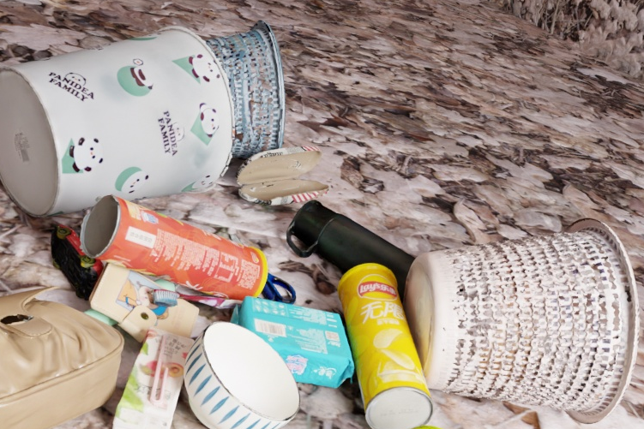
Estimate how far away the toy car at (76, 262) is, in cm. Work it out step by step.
Edge pixels: (51, 233), (95, 284)
Physical size across the view ≈ 7.7 cm
Apparent size = √((95 - 51)² + (284 - 233)²) = 67 px
Focal length ≈ 790 px
Distance = focal length · physical size / apparent size = 790 · 7.7 / 67 = 90.8 cm
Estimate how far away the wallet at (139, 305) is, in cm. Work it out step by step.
Edge pixels: (92, 291), (194, 326)
Physical size across the view ≈ 11.5 cm
Apparent size = √((194 - 92)² + (326 - 291)²) = 108 px
Distance = focal length · physical size / apparent size = 790 · 11.5 / 108 = 84.1 cm
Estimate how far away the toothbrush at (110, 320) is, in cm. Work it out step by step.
Edge pixels: (84, 312), (176, 294)
Physical size across the view ≈ 10.6 cm
Apparent size = √((176 - 84)² + (312 - 294)²) = 94 px
Distance = focal length · physical size / apparent size = 790 · 10.6 / 94 = 89.1 cm
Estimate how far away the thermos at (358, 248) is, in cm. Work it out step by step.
Edge pixels: (290, 221), (409, 269)
Physical size across the view ≈ 16.9 cm
Apparent size = √((409 - 290)² + (269 - 221)²) = 128 px
Distance = focal length · physical size / apparent size = 790 · 16.9 / 128 = 104.3 cm
